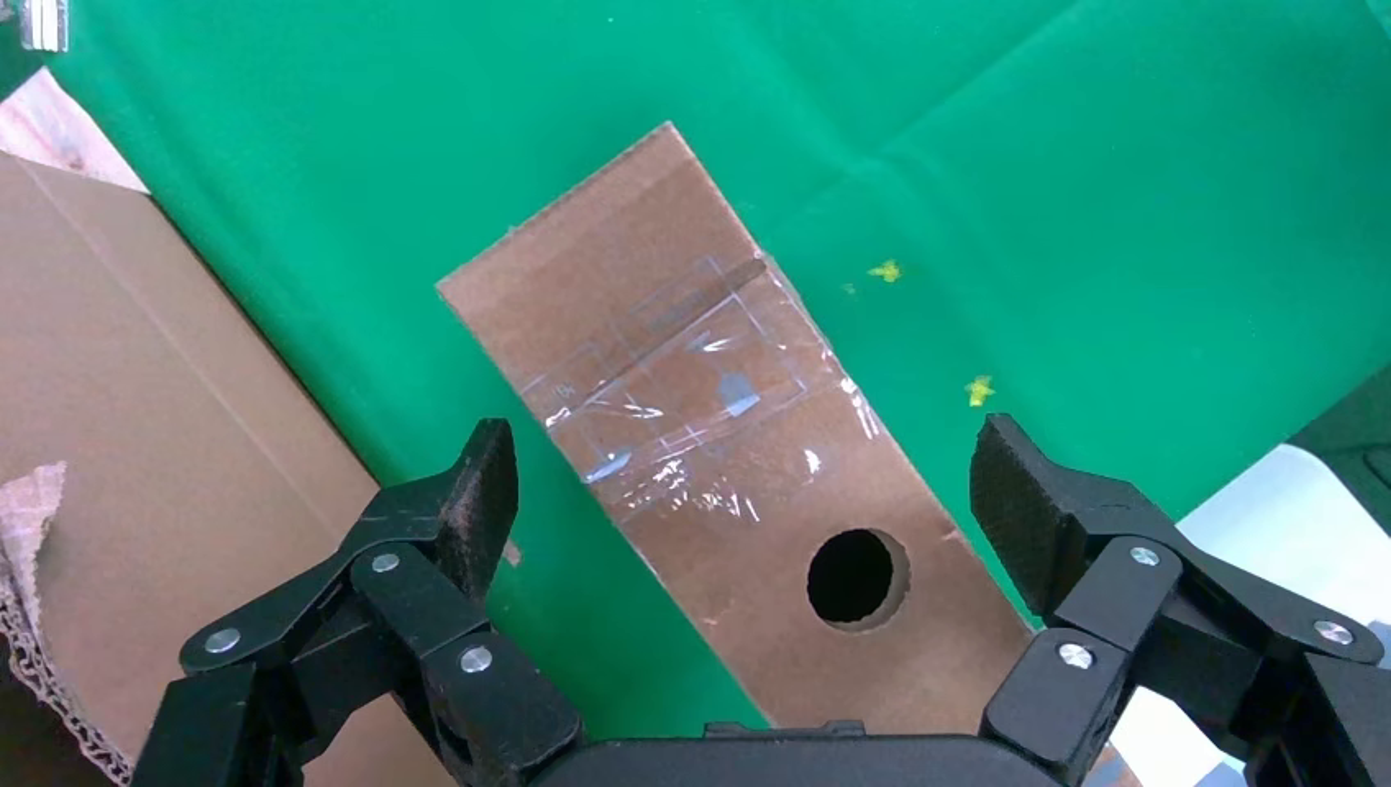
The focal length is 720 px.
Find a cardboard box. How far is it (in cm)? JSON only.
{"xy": [630, 310], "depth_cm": 12.9}
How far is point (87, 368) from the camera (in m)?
0.229
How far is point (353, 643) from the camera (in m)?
0.099
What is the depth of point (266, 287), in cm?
34.4
